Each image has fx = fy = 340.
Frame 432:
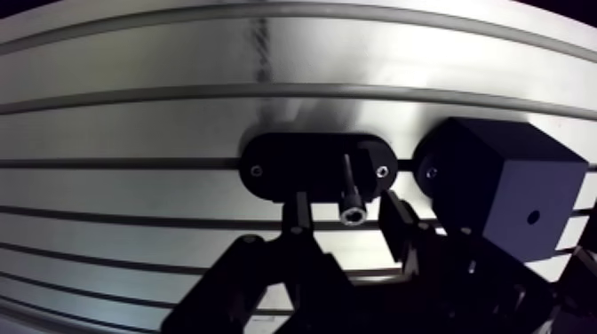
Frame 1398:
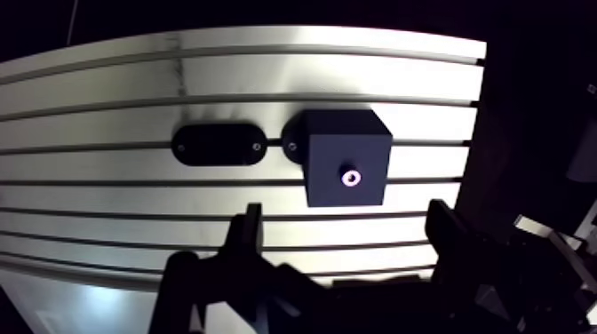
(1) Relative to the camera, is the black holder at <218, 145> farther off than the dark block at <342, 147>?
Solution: Yes.
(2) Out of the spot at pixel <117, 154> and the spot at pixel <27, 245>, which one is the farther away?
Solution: The spot at pixel <27, 245>.
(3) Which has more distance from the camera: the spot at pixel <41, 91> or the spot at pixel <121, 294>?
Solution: The spot at pixel <121, 294>.
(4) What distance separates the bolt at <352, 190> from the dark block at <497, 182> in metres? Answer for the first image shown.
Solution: 0.081 m.
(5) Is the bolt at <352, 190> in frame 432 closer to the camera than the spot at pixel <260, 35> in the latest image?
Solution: Yes.
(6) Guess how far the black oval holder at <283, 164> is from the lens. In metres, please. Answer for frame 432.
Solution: 0.213 m.
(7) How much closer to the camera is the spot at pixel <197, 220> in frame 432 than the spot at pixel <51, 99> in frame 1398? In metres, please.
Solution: 0.076 m.
